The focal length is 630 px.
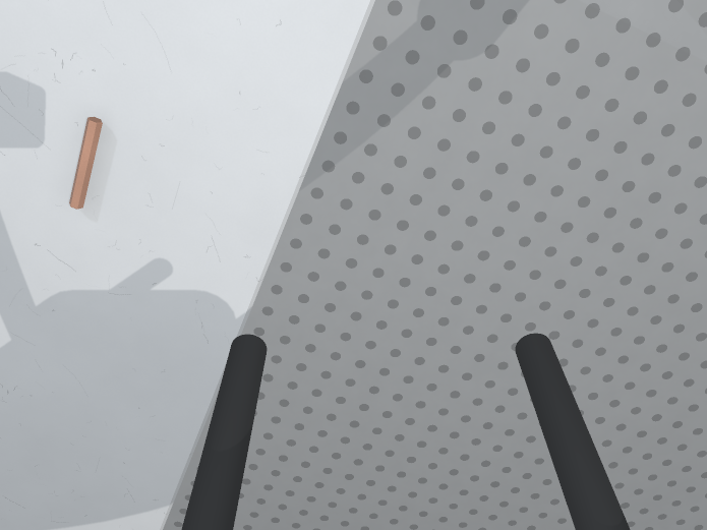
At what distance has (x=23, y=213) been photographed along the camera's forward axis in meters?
0.30

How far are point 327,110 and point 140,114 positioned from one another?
0.08m

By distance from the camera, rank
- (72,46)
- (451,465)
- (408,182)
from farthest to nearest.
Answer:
(451,465), (408,182), (72,46)

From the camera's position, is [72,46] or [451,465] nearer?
[72,46]

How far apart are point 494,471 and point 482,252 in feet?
2.10

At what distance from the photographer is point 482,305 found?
1294 millimetres

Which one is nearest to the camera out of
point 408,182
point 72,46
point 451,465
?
point 72,46

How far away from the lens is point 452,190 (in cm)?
115.8

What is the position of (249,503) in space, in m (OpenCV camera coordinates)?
(-0.269, 0.617, 1.628)

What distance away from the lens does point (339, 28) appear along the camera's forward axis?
0.26 metres

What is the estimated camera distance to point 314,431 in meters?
1.49

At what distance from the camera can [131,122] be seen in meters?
0.28

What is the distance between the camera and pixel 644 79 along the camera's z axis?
1048mm

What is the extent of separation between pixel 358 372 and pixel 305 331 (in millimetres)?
162

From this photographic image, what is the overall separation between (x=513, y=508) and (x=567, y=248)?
0.78 metres

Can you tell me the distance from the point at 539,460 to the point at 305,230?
2.761 ft

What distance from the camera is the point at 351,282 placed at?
1.27m

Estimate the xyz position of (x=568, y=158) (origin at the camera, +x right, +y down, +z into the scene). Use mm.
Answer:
(386, -192, 1123)

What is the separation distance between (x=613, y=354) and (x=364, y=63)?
0.83m

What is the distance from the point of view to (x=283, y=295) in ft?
4.21

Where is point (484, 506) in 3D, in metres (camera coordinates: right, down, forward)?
(0.341, 0.626, 1.628)

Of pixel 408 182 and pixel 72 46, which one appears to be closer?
pixel 72 46
